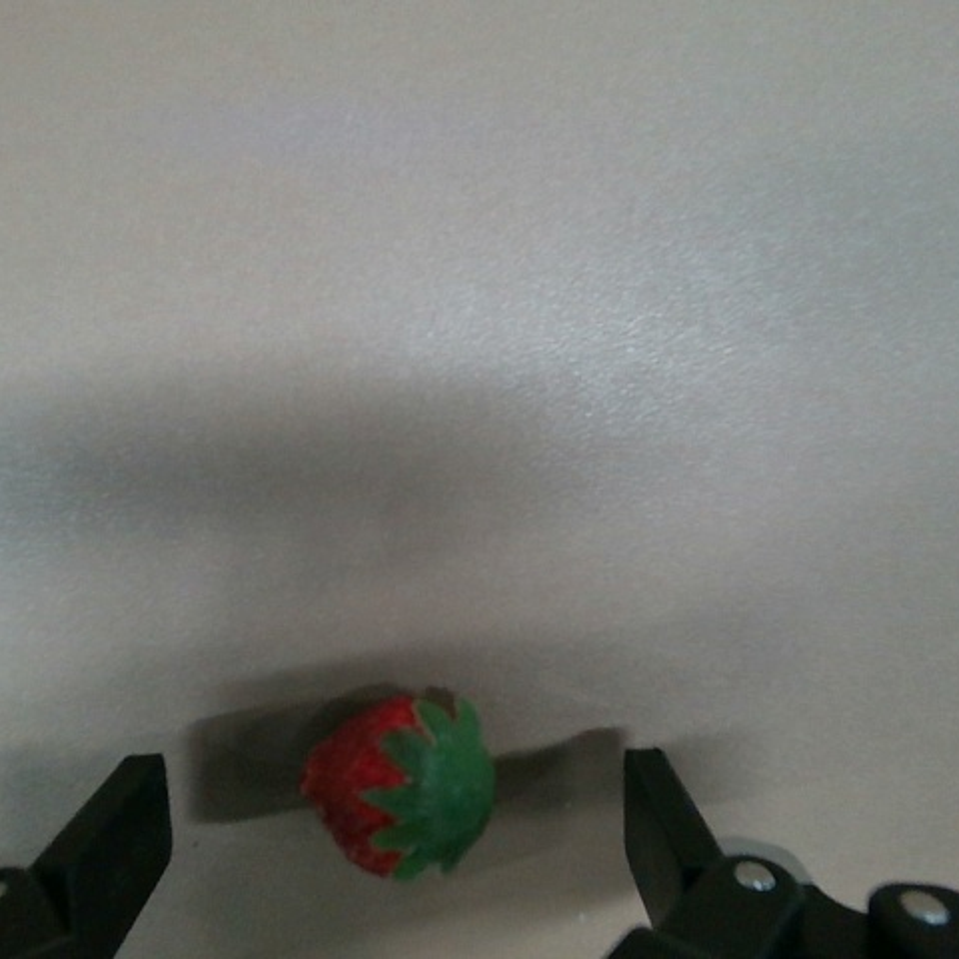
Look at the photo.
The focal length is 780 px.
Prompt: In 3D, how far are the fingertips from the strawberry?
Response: 0.031 meters

